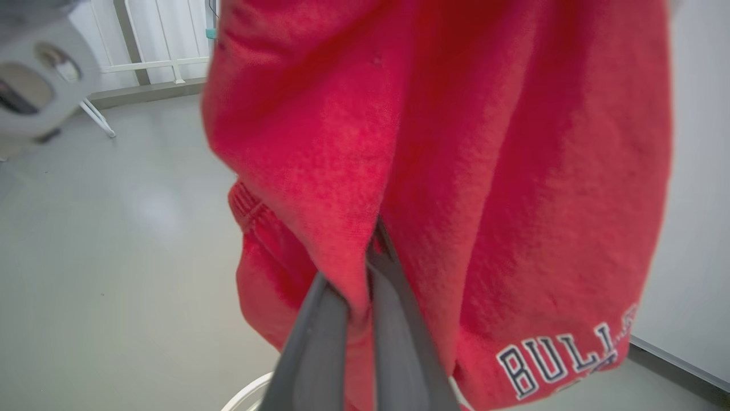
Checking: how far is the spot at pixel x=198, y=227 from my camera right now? Maybe 35.7 inches.
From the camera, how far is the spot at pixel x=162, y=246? It's roughly 32.7 inches from the lens.
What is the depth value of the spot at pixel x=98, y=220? Its depth is about 36.8 inches.
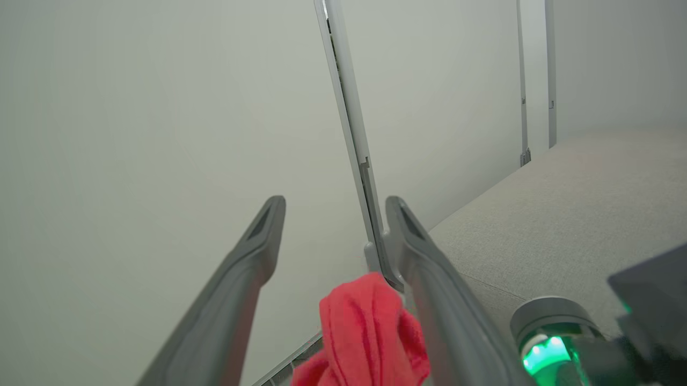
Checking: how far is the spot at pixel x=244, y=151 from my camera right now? Maybe 22.8 inches.
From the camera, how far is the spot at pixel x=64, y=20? It's roughly 15.2 inches from the lens.
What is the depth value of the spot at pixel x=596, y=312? Its depth is about 12.9 inches.
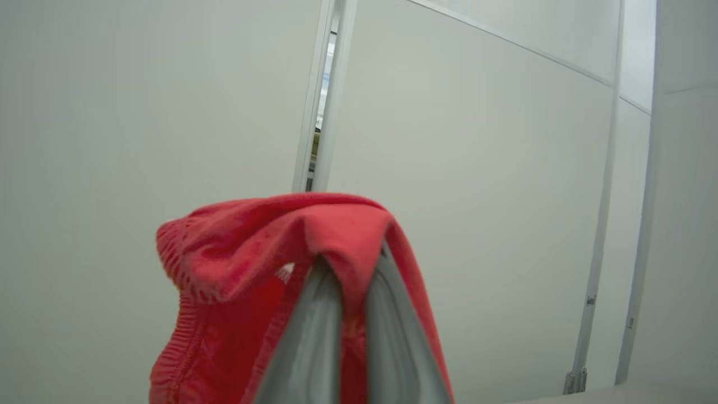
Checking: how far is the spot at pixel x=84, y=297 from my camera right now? Maybe 19.5 inches.
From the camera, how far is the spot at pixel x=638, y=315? It's roughly 35.7 inches from the lens.
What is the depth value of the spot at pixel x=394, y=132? Its depth is about 27.2 inches.
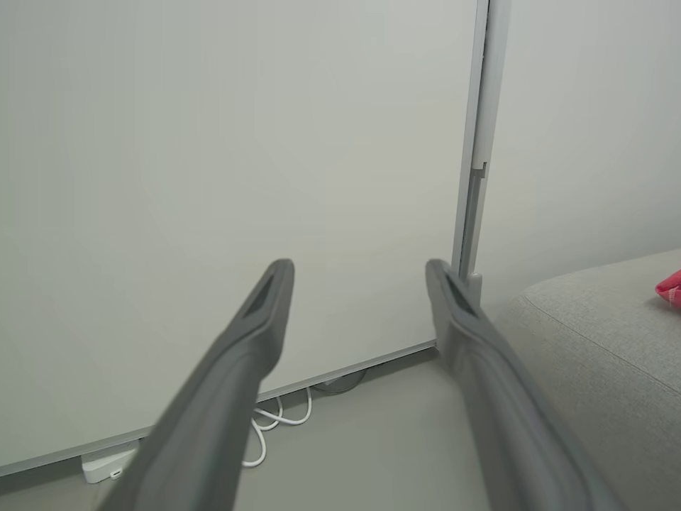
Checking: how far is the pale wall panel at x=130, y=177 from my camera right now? Maybe 20.1 inches.
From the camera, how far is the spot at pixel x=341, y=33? It's roughly 21.1 inches from the lens.
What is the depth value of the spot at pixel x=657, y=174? Its depth is about 37.5 inches.
